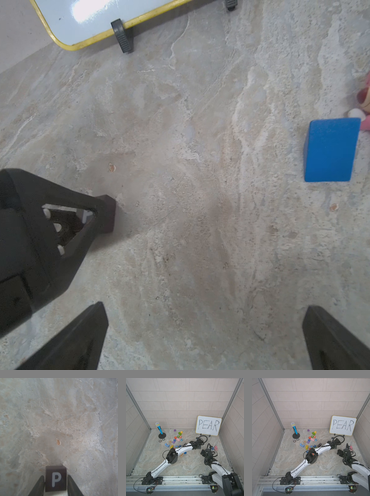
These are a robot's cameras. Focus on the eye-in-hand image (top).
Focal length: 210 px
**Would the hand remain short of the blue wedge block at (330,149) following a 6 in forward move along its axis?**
No.

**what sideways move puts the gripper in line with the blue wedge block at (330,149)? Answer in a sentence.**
The left/right displacement of the blue wedge block at (330,149) relative to the tool tip is 8.8 cm right.

